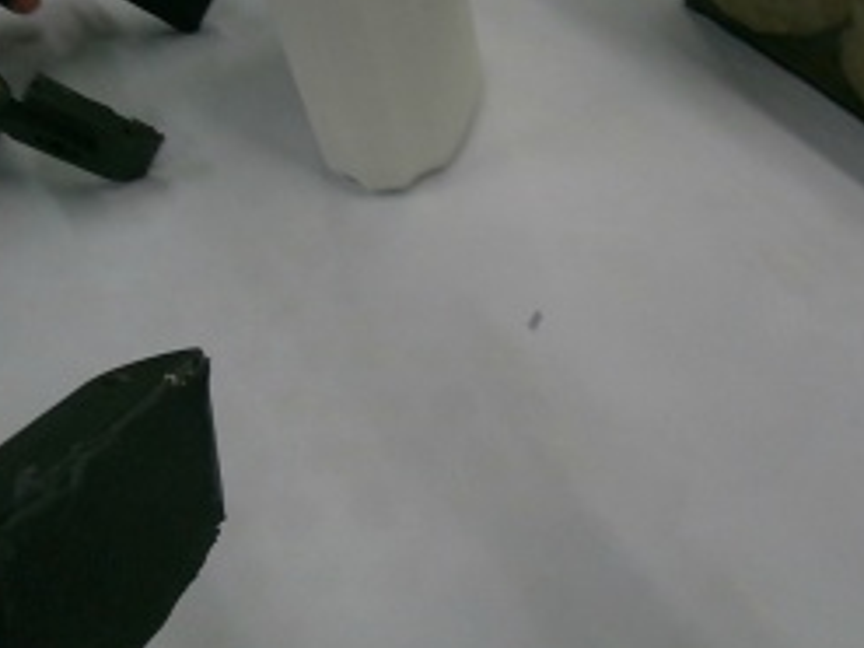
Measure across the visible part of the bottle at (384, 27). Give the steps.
True span: about 5.6 cm
Edge pixels: (287, 60), (466, 0)
Span in pixels = sqrt((466 - 287)^2 + (60 - 0)^2) = 189 px
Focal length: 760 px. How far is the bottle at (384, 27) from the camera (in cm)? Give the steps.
Distance = focal length * true span / span in pixels = 760 * 5.6 / 189 = 22.5 cm
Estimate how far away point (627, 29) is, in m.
0.28
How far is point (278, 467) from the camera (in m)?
0.20
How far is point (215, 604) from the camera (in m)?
0.18
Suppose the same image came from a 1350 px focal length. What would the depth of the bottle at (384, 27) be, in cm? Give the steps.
Distance = focal length * true span / span in pixels = 1350 * 5.6 / 189 = 40.0 cm
